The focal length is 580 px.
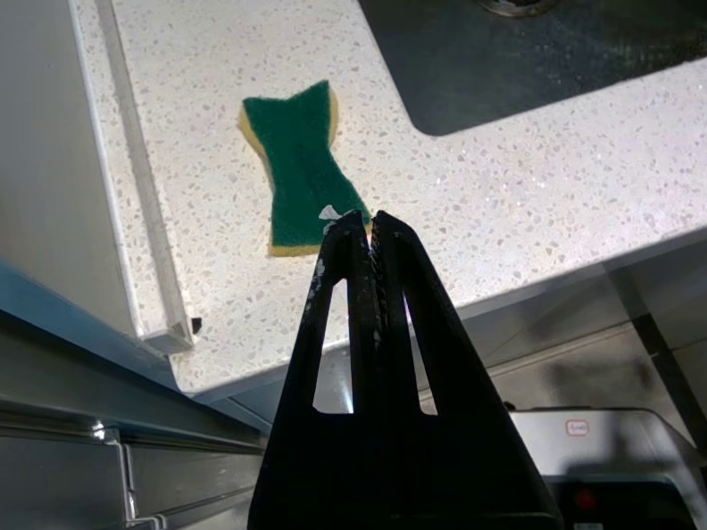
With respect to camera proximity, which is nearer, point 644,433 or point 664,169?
point 664,169

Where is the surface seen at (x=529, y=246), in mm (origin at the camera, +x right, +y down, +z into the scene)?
(94, -10, 320)

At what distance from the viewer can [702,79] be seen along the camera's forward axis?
14.03 inches

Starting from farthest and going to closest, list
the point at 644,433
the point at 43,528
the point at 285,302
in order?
the point at 644,433, the point at 285,302, the point at 43,528

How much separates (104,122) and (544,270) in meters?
0.245

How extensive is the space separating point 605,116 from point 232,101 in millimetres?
222

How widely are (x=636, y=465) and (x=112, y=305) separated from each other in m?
0.862

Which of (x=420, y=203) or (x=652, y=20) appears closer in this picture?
(x=420, y=203)

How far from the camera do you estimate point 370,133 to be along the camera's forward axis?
0.342 meters

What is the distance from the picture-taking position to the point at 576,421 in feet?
2.984

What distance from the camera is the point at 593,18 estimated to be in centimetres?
66.0

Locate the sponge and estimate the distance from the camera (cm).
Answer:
(299, 163), 32.8 cm

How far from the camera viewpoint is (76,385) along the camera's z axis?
0.252 meters

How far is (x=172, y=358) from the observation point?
29.7cm

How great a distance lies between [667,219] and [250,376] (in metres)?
0.241

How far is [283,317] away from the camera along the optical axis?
12.06 inches

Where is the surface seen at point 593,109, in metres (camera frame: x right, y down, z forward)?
(0.140, -0.091, 0.348)

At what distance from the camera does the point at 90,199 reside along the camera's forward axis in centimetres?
25.6
